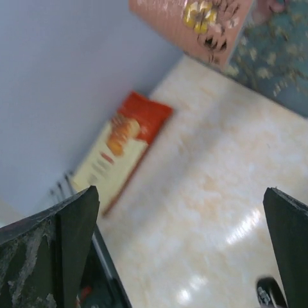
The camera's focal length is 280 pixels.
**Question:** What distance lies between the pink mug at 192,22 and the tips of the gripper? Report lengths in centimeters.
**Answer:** 16 cm.

